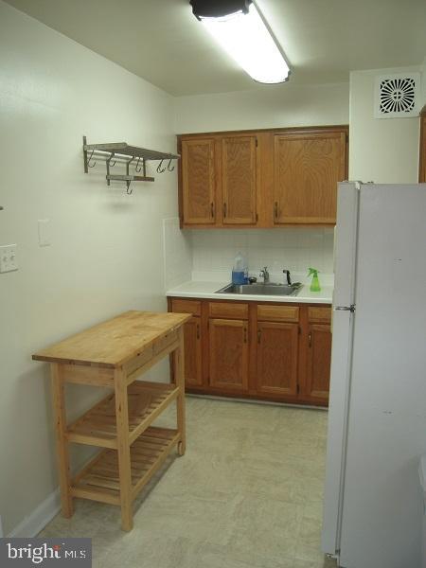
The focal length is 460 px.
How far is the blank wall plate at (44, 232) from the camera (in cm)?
220.6
